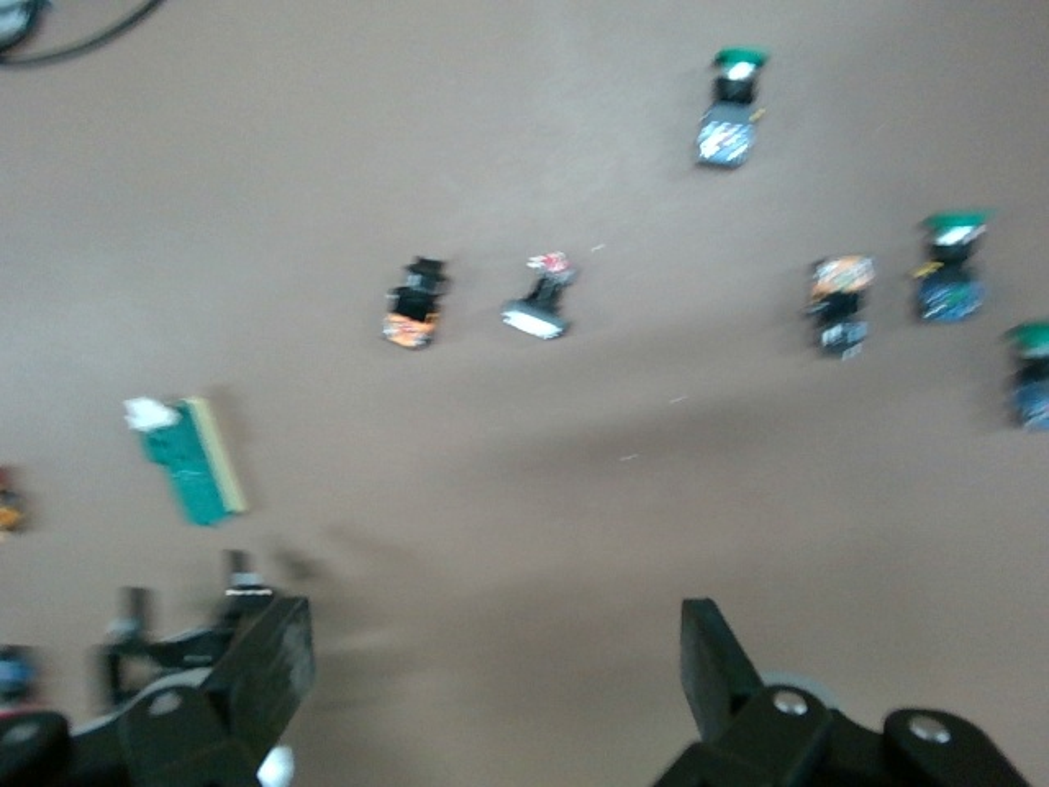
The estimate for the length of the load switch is 12.2 cm.
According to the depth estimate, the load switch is 59.3 cm from the camera.
